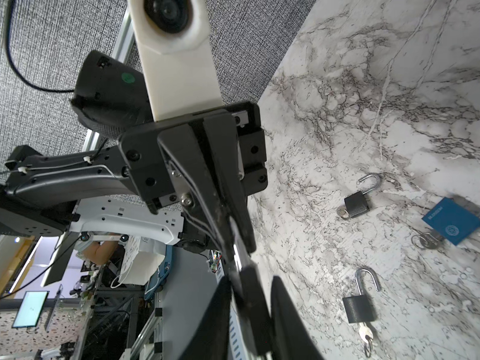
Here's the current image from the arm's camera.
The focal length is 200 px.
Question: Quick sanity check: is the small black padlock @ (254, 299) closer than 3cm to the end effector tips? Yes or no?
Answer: yes

